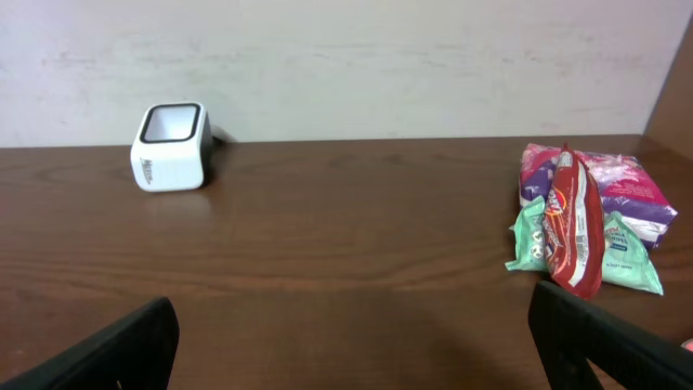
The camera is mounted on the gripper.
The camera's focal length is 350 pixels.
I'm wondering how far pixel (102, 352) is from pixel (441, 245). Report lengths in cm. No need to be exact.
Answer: 34 centimetres
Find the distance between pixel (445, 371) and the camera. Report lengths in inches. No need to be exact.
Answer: 10 inches
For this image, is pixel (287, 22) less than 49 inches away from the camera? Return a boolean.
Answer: true
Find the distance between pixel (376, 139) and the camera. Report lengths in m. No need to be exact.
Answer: 0.60 metres
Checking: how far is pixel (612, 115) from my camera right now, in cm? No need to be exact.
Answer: 58 centimetres
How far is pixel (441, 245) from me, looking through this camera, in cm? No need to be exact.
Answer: 37 centimetres
